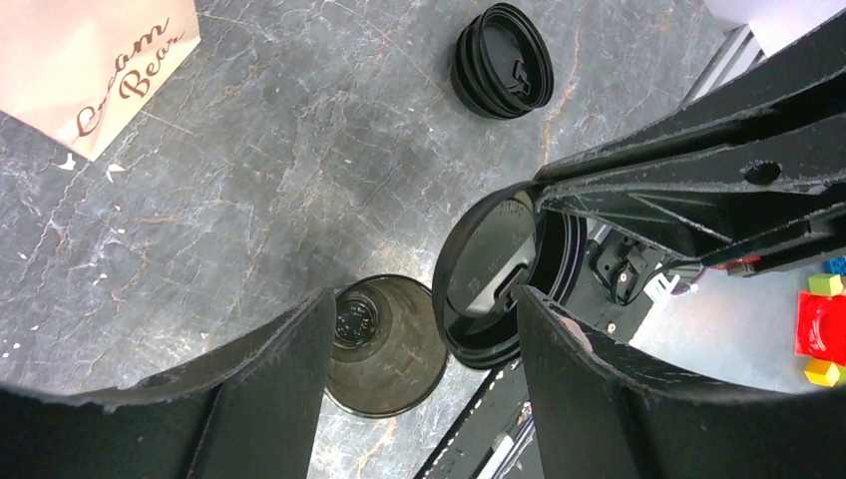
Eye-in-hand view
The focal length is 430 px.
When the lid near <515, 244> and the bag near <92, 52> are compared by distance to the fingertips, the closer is the lid.
